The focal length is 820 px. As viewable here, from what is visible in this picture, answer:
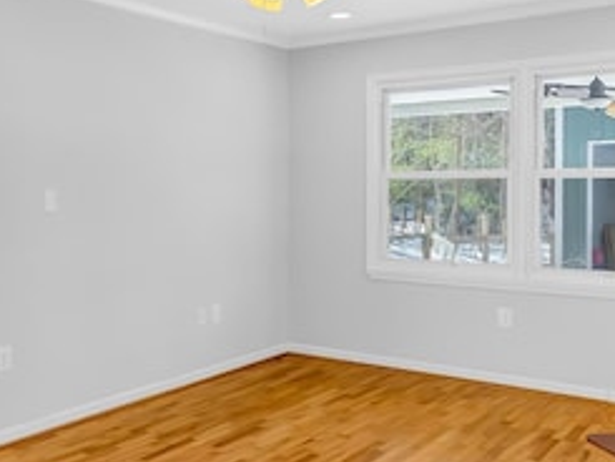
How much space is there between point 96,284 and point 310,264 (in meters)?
1.99

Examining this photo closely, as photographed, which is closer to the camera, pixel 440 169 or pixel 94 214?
pixel 94 214

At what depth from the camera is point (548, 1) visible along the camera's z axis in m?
5.07

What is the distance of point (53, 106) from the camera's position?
432 centimetres

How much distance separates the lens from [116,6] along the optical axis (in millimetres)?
4688

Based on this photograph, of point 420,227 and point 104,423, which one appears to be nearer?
point 104,423

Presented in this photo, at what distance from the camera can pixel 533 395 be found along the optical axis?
17.2 feet

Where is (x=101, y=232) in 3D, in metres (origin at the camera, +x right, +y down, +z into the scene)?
(-1.20, 0.01, 4.69)

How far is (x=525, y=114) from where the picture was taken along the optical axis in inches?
209

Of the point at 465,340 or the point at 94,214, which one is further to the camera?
the point at 465,340

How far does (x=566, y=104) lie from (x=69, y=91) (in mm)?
3012

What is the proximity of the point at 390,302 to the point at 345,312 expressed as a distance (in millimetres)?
381

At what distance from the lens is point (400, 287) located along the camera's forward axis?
5.83m

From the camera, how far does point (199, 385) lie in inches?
211

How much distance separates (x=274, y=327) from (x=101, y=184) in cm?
207

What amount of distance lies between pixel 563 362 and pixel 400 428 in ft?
4.33

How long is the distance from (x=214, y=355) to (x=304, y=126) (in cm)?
182

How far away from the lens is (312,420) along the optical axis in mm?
4619

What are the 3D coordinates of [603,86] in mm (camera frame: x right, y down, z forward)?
(1755, -873, 5117)

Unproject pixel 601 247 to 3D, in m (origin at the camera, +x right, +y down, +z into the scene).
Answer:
(1.76, 0.09, 5.21)

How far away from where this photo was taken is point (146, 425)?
175 inches
